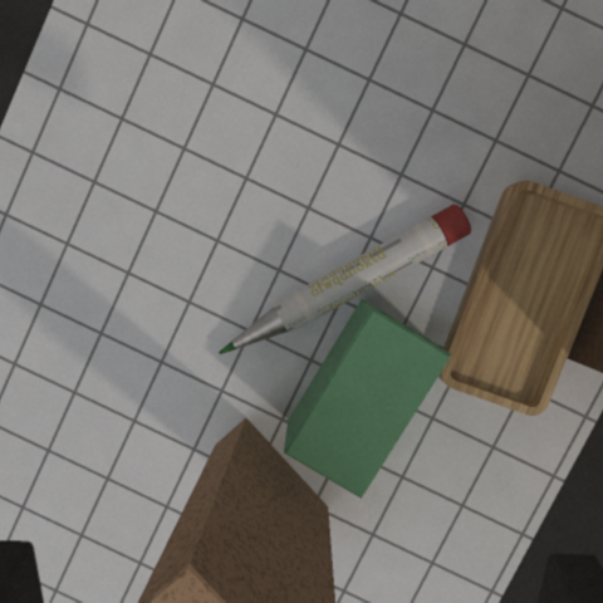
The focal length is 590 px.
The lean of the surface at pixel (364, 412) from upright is 90°.
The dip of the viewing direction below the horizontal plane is 85°.
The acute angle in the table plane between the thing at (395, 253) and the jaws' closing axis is 30°.
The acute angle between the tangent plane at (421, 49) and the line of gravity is 90°.
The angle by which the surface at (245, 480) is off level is 90°.
